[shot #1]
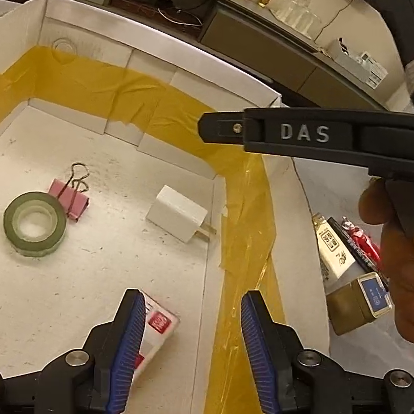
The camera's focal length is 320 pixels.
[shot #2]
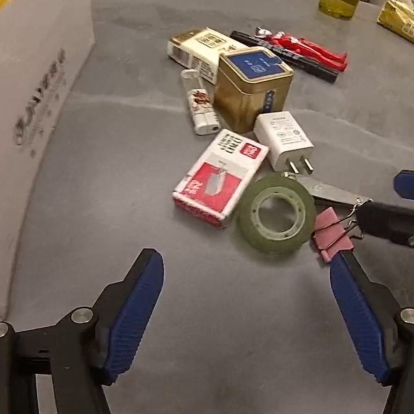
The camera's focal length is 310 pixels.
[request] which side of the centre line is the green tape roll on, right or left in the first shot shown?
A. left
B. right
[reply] A.
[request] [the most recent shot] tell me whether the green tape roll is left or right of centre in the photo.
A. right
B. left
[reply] A.
